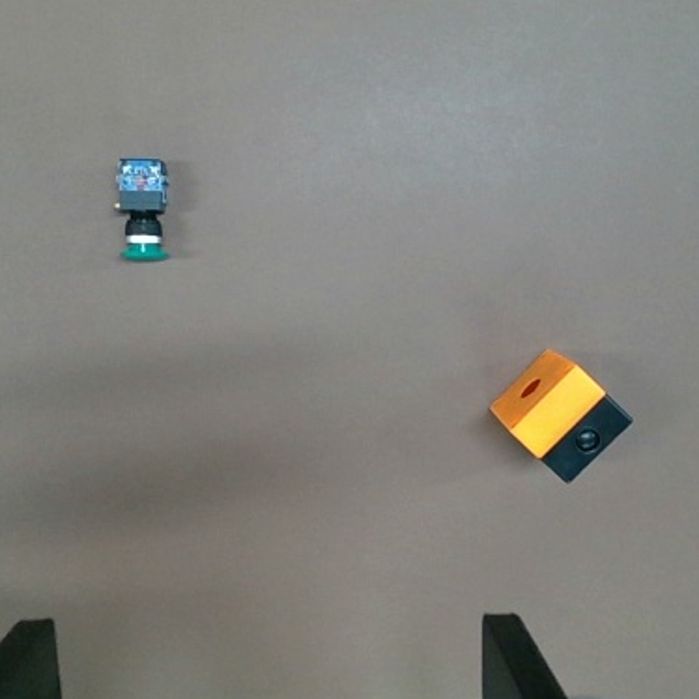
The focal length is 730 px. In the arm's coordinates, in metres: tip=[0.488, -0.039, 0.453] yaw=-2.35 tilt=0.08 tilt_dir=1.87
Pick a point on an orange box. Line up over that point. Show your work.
Orange box: pixel (557, 413)
Where the gripper would land: (319, 336)
Gap right in the picture ~ 0.183 m
Gap up in the picture ~ -0.050 m
Picture right, in the arm's axes = (cos(yaw), sin(yaw)) = (cos(-2.35), sin(-2.35)) = (-0.703, -0.711)
Picture up, in the arm's axes = (-sin(yaw), cos(yaw)) = (0.711, -0.703)
Move = gap right * picture right + gap up * picture up = 0.183 * (-0.703, -0.711) + (-0.050) * (0.711, -0.703) = (-0.164, -0.095) m
Goal = tip + move = (0.488, -0.039) + (-0.164, -0.095) = (0.324, -0.134) m
Length of the move = sqrt((-0.164)**2 + (-0.095)**2) = 0.190 m
Lined up before moving (within 0.02 m)? 0.190 >= 0.02, so no
